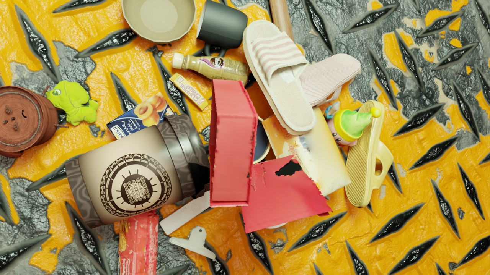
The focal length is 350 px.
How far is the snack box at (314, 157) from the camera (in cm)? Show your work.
Edge pixels: (313, 110), (351, 181)
Real size ≈ 17.4 cm
Apparent size = √((351 - 313)² + (181 - 110)²) = 81 px
Distance = focal length × real size / apparent size = 350 × 17.4 / 81 = 75.2 cm
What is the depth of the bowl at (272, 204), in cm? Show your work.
Edge pixels: (241, 207), (300, 207)
Real size ≈ 13.0 cm
Apparent size = 300 - 241 = 59 px
Distance = focal length × real size / apparent size = 350 × 13.0 / 59 = 77.1 cm
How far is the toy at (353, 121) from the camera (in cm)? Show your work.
Edge pixels: (325, 114), (381, 114)
Real size ≈ 12.9 cm
Apparent size = 381 - 325 = 56 px
Distance = focal length × real size / apparent size = 350 × 12.9 / 56 = 80.6 cm
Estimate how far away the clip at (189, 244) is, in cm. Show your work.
Edge pixels: (170, 238), (215, 256)
Real size ≈ 10.5 cm
Apparent size = √((215 - 170)² + (256 - 238)²) = 48 px
Distance = focal length × real size / apparent size = 350 × 10.5 / 48 = 76.6 cm
